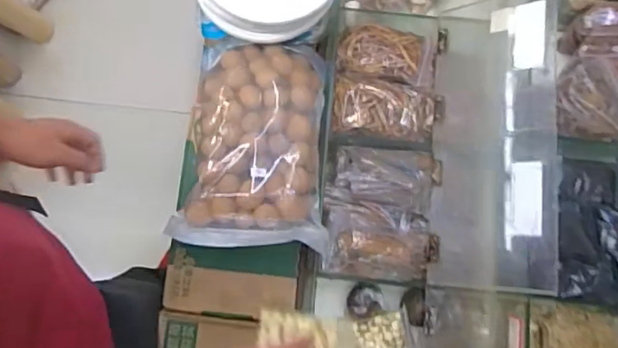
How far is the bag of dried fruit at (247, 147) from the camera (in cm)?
81.7
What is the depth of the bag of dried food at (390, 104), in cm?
85.6
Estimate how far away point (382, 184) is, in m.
0.826
